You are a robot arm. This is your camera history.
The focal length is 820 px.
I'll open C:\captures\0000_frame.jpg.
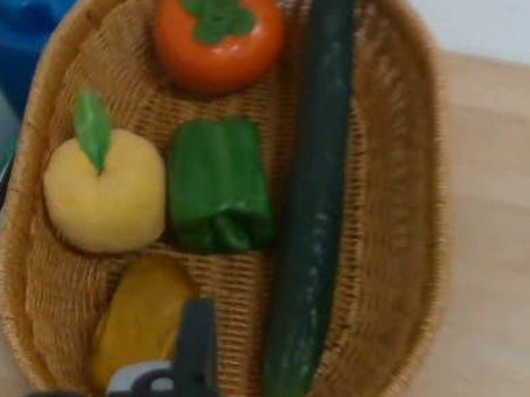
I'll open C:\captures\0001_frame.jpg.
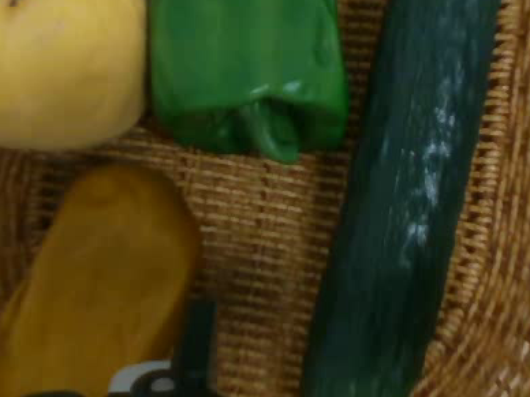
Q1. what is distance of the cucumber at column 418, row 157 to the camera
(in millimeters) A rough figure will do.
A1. 262 mm

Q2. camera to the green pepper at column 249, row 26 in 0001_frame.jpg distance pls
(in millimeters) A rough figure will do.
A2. 253 mm

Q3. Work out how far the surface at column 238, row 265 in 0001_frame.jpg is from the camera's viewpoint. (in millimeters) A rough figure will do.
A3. 302 mm

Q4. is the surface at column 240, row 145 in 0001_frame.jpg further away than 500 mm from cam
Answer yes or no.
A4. No

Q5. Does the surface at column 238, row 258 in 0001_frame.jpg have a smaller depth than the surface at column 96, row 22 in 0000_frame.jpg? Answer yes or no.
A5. Yes

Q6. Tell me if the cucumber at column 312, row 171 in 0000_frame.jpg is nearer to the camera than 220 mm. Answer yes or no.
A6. No

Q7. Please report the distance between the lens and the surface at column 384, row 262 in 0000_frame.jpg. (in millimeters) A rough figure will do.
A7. 535 mm

